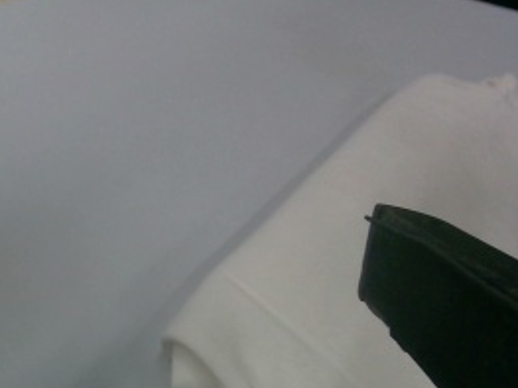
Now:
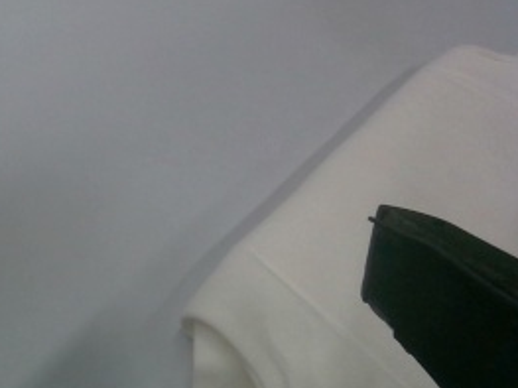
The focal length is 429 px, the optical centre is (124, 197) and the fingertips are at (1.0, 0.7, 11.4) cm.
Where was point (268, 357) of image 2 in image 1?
[242, 375]
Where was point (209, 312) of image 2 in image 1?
[187, 334]
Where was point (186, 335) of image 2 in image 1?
[166, 357]
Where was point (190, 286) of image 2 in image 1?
[171, 309]
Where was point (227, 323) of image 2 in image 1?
[202, 344]
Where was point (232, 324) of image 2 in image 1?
[207, 345]
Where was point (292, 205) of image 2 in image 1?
[268, 230]
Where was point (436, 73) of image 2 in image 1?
[405, 101]
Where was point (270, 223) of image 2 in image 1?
[247, 247]
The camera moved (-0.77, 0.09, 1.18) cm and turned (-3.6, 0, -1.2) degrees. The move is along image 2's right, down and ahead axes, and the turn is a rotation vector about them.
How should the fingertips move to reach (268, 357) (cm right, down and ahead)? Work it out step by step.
Same point in image 1: (242, 375)
Lens distortion: small
Without the rotation = (242, 375) rotated by (3.6, 0, 1.2) degrees = (236, 347)
Disparity in x = 236 - 268 = -32 px
Pixels from centre = 236 - 124 = 112 px
Depth = (focal length · move right - pixels from centre · move ahead) / disparity = (429 · (-0.77) - 112 · 1.18) / (-32) = (-330.33 - 132.16) / (-32) = -462.49 / (-32) = 14.5 cm
Right of the camera = (x - centre x) · depth / focal length = (268 - 124) · 14.5 / 429 = 4.9 cm
Down from the camera = (y - centre y) · depth / focal length = (357 - 197) · 14.5 / 429 = 5.4 cm
Offset = (right, down, depth) - fingertips = (4.9, 5.4, 14.5) - (1.0, 0.7, 11.4) = (3.9, 4.7, 3.1) cm
Between the fingers? no
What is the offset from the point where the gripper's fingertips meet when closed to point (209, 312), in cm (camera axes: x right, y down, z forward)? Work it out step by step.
Same point in image 1: (187, 334)
Lens distortion: small
Without the rotation = (187, 334) rotated by (3.6, 0, 1.2) degrees = (183, 306)
Disparity in x = 183 - 209 = -26 px
Pixels from centre = 183 - 124 = 59 px
Depth = (focal length · move right - pixels from centre · move ahead) / disparity = (429 · (-0.77) - 59 · 1.18) / (-26) = (-330.33 - 69.62) / (-26) = -399.95 / (-26) = 15.4 cm
Right of the camera = (x - centre x) · depth / focal length = (209 - 124) · 15.4 / 429 = 3.1 cm
Down from the camera = (y - centre y) · depth / focal length = (312 - 197) · 15.4 / 429 = 4.1 cm
Offset = (right, down, depth) - fingertips = (3.1, 4.1, 15.4) - (1.0, 0.7, 11.4) = (2.1, 3.4, 4.0) cm
Between the fingers? no
